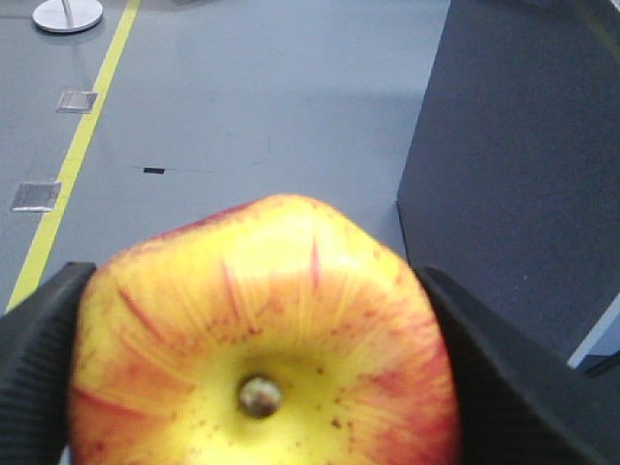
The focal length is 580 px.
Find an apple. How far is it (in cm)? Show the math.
Pixel: (259, 334)
Edges: (77, 330), (440, 330)
Size in pixels = 440 - 77 = 363 px
Real size ~ 5.7 cm
Depth = focal length * real size / size in pixels = 580 * 5.7 / 363 = 9.1 cm
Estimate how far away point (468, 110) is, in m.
1.130
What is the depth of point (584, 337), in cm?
73.0
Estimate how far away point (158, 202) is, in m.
1.661
